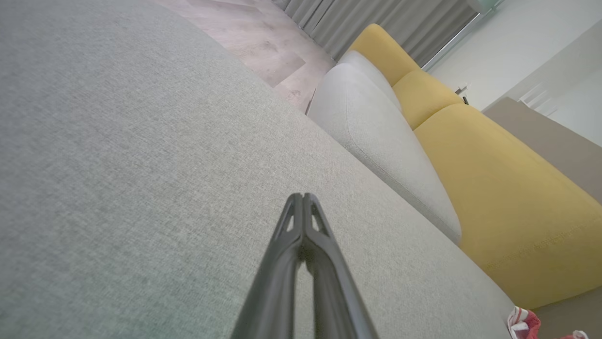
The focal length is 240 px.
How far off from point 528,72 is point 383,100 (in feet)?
3.988

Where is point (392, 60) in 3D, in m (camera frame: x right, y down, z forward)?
(0.969, -1.151, 2.549)

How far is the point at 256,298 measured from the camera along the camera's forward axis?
0.057 m

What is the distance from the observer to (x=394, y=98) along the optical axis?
6.263 feet

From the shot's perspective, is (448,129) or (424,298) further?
(448,129)

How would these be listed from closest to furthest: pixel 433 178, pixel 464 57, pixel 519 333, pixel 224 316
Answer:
1. pixel 224 316
2. pixel 519 333
3. pixel 433 178
4. pixel 464 57

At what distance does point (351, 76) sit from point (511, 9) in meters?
2.474

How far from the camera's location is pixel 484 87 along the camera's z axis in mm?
1828

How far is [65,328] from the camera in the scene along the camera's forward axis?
0.086 metres

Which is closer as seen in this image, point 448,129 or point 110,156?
point 110,156

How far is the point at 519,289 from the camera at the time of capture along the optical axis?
0.678m

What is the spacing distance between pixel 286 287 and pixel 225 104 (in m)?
0.226

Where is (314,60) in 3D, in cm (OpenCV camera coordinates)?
(14.1, -114.7, 254.6)

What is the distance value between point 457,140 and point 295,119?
1.146 meters

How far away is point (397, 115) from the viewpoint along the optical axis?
1.194m

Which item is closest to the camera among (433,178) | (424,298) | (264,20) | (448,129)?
(424,298)

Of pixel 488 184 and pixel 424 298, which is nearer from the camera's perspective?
pixel 424 298

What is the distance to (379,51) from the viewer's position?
2.568m

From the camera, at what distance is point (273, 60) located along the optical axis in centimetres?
168.1

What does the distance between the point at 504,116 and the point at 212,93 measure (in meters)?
1.870

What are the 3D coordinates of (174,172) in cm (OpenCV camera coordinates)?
(-8.5, 0.2, 15.7)

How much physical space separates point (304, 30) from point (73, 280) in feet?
12.343

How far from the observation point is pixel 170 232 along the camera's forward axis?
133 mm
